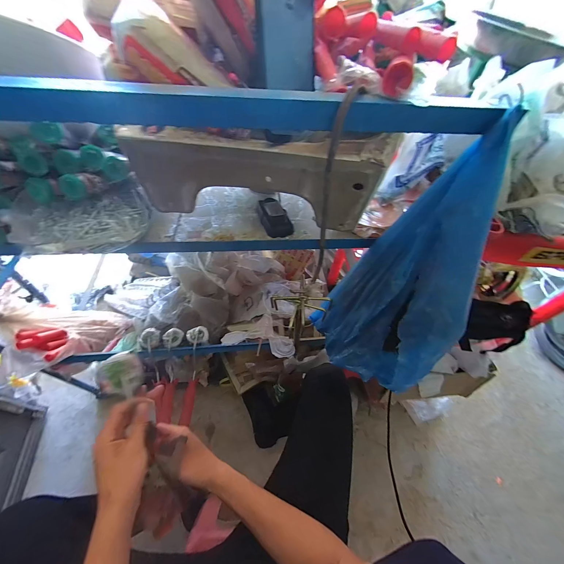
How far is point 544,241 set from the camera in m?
0.369

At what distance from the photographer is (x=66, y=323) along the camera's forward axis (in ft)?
2.500

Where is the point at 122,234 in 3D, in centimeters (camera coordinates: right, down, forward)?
(-22.5, -6.7, 35.0)

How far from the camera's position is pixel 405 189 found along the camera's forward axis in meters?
0.485

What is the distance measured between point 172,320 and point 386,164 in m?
0.801

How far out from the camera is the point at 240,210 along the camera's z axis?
0.507 m

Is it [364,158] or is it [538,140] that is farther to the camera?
[538,140]

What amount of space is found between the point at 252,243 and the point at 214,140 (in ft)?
0.586

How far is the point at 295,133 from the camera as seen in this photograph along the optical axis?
0.968ft

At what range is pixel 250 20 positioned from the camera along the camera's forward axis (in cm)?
26.0

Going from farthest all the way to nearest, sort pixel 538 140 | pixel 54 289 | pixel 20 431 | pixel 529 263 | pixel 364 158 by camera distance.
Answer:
pixel 54 289 > pixel 20 431 > pixel 529 263 > pixel 538 140 > pixel 364 158

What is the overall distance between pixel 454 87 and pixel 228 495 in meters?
0.695

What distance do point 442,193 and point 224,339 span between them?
661mm

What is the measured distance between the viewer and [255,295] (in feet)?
3.176

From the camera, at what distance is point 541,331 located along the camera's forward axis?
1348 mm

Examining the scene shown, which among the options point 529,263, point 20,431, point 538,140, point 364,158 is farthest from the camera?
point 20,431

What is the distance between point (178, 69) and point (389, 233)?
0.350m

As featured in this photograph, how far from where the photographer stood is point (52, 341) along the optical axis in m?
0.666

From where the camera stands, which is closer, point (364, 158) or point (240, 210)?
point (364, 158)

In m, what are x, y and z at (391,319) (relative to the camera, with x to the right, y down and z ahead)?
(0.189, 0.064, 0.428)

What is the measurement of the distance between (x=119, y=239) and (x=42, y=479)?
46.13 inches

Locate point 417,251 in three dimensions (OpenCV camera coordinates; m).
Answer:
(0.198, -0.044, 0.360)

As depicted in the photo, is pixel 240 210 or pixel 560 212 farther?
pixel 240 210
